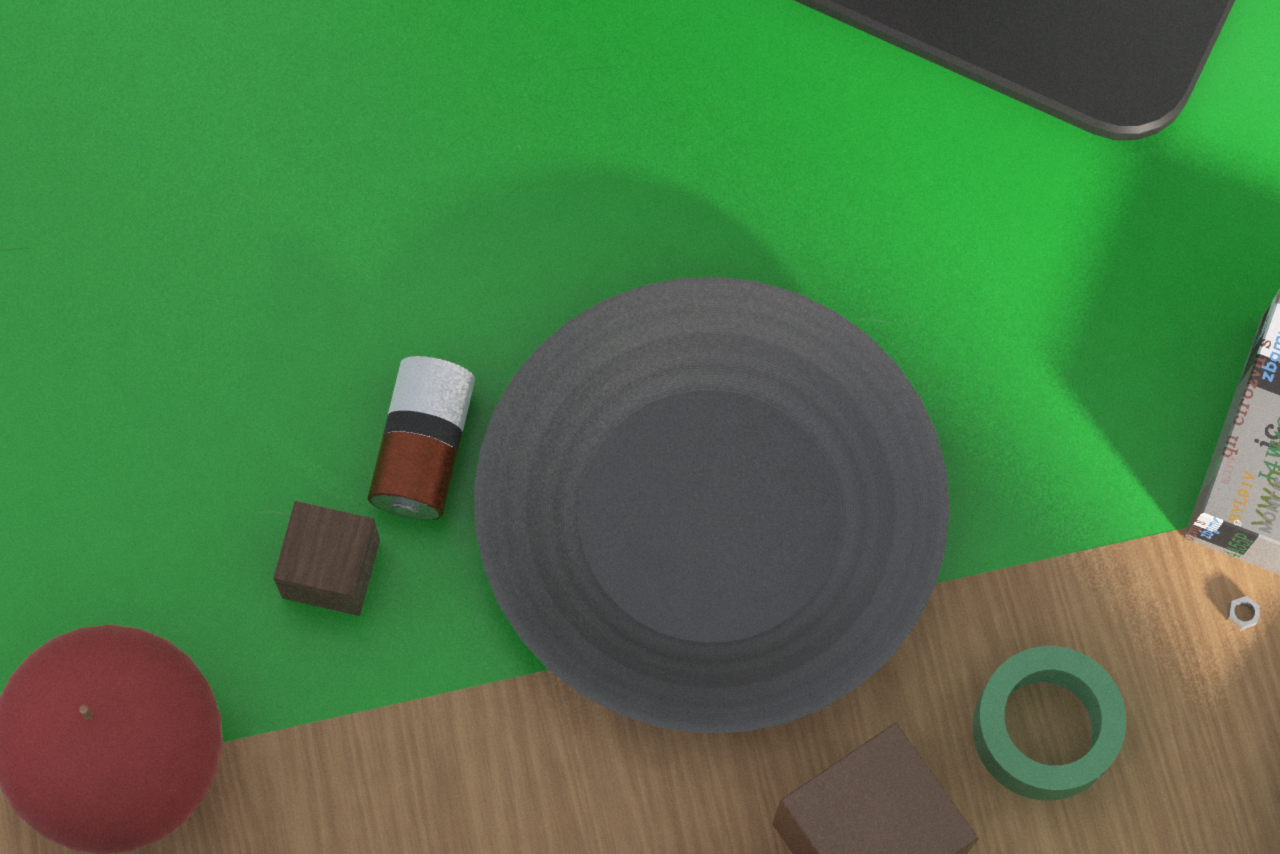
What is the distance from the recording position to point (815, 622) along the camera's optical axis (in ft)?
3.089

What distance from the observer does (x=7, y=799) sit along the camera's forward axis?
888mm

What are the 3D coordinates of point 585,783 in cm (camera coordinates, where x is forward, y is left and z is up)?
(93.2, 1.8, -11.8)

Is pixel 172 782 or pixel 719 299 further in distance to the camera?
pixel 719 299

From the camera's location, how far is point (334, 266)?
3.239 ft

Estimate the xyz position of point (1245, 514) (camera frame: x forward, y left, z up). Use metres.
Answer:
(0.932, -0.200, -0.029)

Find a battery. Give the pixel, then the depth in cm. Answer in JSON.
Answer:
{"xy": [421, 438], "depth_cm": 94.1}

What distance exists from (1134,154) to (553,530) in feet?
0.820

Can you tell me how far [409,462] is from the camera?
0.938 m

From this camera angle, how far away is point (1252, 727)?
941 millimetres

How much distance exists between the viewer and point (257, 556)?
95.4cm

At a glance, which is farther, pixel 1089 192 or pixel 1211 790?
pixel 1089 192

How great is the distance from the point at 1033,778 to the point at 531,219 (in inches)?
10.32

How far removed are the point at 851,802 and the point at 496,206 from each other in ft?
0.830

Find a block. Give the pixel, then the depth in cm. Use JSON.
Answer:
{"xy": [327, 558], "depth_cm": 92.6}

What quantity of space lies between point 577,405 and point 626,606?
0.071m

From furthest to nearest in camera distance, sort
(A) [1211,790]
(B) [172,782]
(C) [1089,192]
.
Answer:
(C) [1089,192]
(A) [1211,790]
(B) [172,782]

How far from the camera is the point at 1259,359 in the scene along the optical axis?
37.37 inches

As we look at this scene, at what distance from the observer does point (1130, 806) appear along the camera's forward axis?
0.932 m
